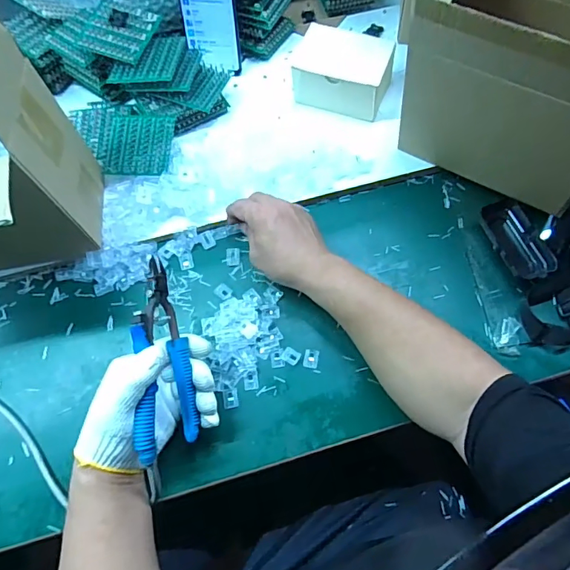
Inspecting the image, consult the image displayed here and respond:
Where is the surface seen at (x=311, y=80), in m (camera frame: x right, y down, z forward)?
(0.036, -0.272, 0.602)

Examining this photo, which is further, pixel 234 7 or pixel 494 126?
pixel 234 7

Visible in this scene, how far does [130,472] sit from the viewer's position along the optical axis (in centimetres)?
44.3

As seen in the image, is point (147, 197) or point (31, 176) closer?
point (31, 176)

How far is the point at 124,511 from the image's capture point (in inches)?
16.86

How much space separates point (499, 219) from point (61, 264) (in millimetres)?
551

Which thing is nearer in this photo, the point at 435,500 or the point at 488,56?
the point at 488,56

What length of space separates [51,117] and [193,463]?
39.6 centimetres

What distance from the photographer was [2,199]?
0.41m

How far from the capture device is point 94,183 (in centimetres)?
58.3

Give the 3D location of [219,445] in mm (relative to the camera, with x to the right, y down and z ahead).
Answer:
(-68, 171, 495)

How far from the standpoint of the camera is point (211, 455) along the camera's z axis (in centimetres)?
49.0

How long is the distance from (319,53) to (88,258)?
403 millimetres

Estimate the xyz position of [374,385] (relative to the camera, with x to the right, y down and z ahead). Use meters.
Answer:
(0.101, 0.113, 0.502)

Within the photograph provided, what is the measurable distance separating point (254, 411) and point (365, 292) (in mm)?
180

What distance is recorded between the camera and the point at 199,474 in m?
0.48

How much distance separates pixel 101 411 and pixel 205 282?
187 millimetres

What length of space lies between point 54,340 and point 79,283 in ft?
0.23

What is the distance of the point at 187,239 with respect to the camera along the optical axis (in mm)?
581

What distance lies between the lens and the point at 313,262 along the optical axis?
48.5 centimetres

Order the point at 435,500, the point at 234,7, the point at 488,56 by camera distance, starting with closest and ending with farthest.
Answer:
the point at 488,56 → the point at 435,500 → the point at 234,7

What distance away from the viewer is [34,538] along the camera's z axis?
0.47 meters

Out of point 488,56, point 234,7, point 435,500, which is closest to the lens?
point 488,56
